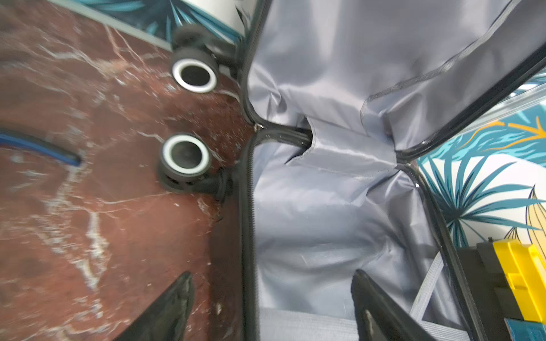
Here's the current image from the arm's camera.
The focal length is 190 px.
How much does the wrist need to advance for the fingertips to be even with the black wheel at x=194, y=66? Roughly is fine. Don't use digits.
seven inches
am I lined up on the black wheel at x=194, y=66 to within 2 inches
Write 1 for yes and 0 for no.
0
